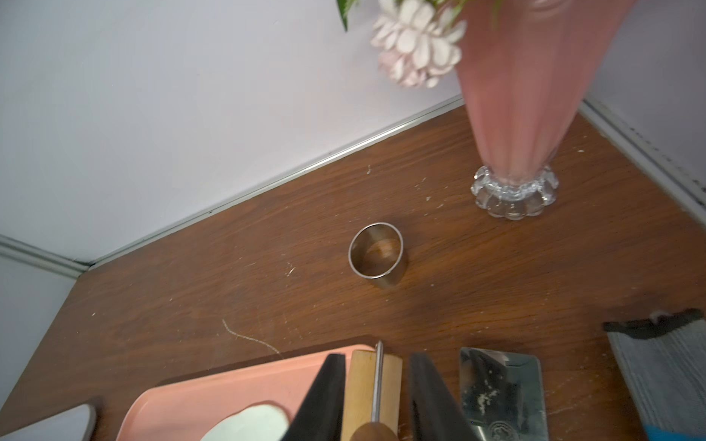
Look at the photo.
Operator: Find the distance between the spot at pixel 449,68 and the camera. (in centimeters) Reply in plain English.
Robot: Somewhere near 12.0 centimetres.
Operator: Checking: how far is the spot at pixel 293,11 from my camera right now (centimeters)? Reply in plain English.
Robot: About 35.6 centimetres.
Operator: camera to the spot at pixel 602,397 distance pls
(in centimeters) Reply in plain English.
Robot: Maybe 18.7 centimetres.
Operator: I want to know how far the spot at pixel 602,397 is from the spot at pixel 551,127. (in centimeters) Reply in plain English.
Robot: The distance is about 20.5 centimetres.
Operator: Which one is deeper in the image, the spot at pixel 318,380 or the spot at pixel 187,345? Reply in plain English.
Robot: the spot at pixel 187,345
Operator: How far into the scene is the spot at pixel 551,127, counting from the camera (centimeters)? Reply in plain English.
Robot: Estimated at 20.1 centimetres.
